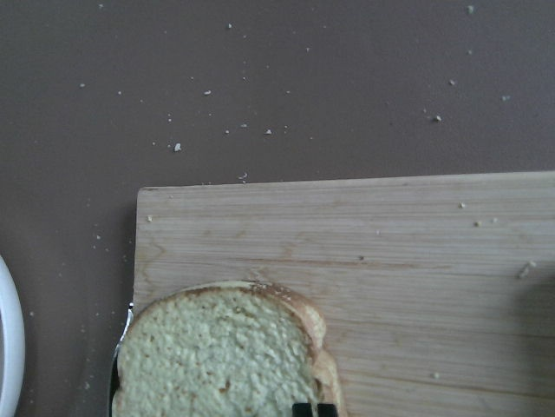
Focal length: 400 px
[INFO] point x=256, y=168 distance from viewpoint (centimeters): 22.2
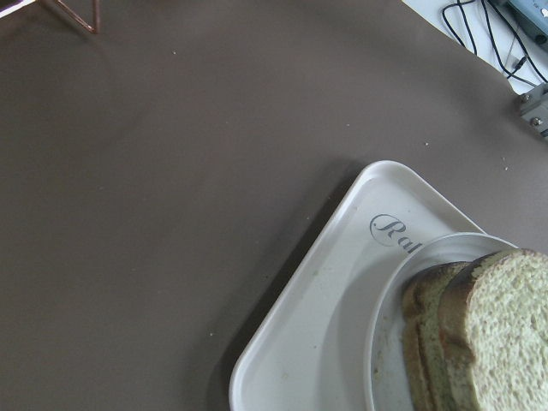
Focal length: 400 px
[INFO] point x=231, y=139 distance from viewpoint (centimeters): 27.8
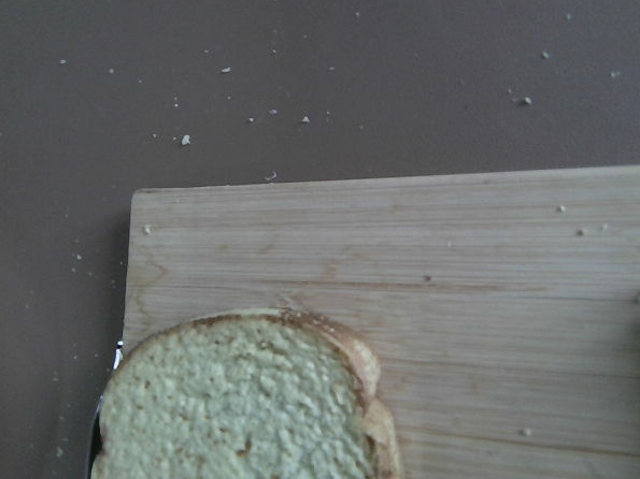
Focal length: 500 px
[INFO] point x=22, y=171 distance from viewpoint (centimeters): 25.8
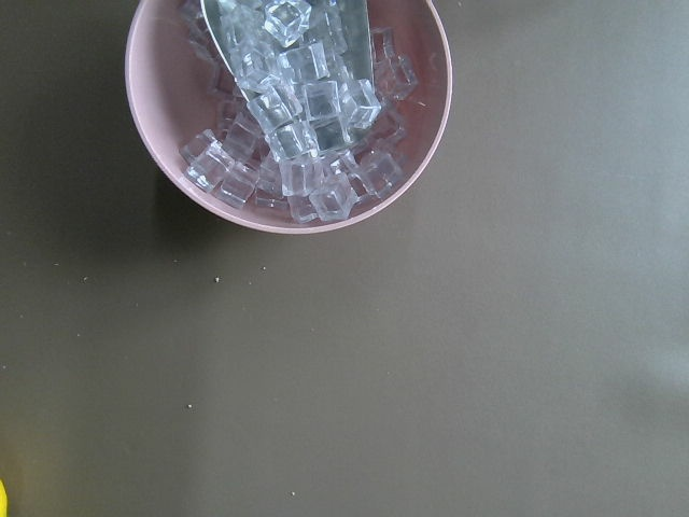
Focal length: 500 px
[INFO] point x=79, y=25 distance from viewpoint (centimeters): 38.6
